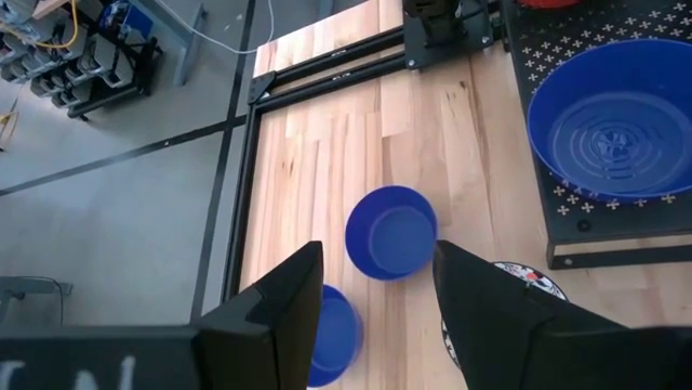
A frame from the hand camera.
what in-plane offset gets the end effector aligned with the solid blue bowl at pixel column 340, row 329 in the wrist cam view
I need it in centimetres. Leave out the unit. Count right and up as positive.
(-2.3, -26.3)
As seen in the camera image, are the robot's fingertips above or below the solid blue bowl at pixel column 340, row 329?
above
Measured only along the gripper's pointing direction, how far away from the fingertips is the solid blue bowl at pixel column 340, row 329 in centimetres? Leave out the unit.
27.7
